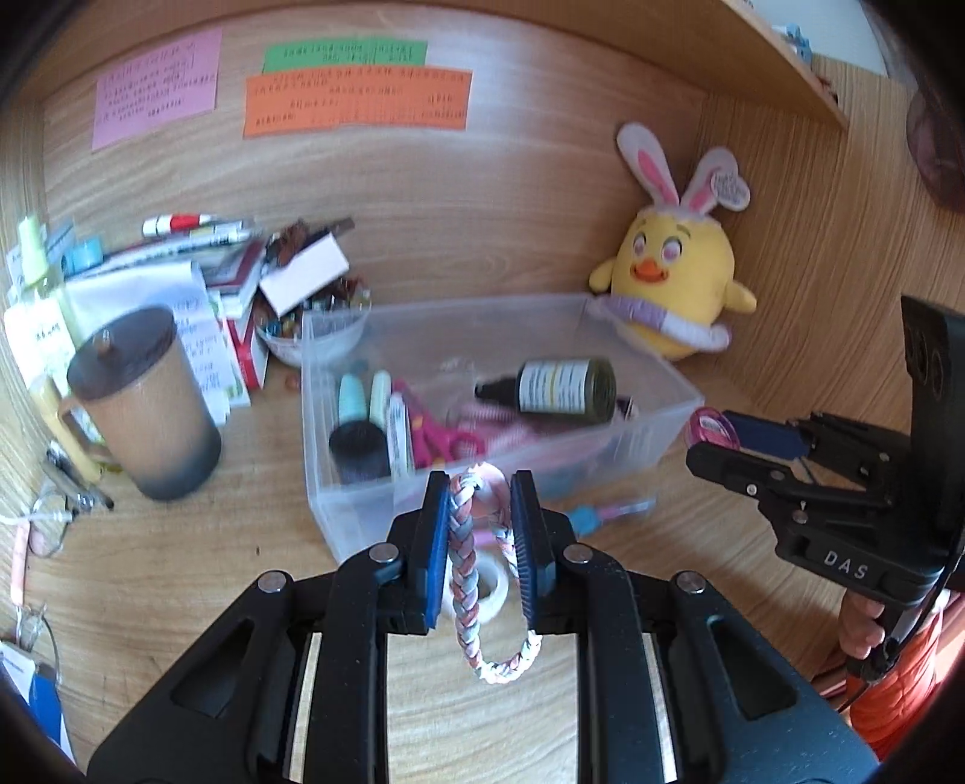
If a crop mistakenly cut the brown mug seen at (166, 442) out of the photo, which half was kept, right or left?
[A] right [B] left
A
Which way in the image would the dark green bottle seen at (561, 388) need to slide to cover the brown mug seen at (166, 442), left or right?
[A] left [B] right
A
